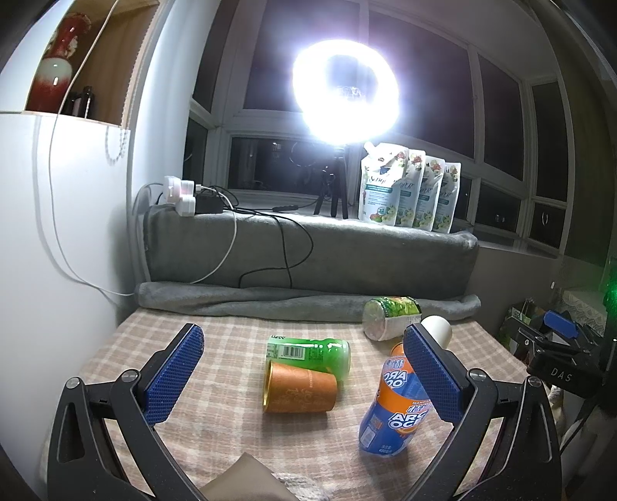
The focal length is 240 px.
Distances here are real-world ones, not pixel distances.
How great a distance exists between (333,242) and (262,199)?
80.7 cm

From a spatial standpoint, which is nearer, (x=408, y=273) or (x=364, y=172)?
(x=408, y=273)

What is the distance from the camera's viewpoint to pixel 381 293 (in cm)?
51.5

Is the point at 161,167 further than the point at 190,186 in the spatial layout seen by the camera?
Yes

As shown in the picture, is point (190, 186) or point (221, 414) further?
point (190, 186)

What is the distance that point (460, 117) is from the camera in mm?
1097

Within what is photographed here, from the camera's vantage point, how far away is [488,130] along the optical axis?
110.1 centimetres

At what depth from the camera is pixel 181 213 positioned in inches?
16.56

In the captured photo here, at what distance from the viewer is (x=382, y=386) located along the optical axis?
17.4cm

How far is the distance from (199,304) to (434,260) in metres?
0.529

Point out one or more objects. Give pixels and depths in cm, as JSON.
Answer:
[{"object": "orange-and-blue soda bottle", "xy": [397, 409], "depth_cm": 16.1}, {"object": "orange paper cup", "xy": [299, 392], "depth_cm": 23.4}, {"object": "green can", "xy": [309, 353], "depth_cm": 30.0}]

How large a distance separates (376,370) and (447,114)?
1535 millimetres

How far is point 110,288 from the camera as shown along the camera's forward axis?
37.0 centimetres

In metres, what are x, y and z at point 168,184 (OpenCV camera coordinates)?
(-0.266, -0.141, 0.396)

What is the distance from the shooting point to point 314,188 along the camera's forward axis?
122.0 centimetres

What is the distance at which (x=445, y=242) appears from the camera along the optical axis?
494 mm

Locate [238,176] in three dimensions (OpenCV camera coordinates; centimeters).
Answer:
(-34.3, -41.9, 116.5)

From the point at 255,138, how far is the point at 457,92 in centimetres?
136.3
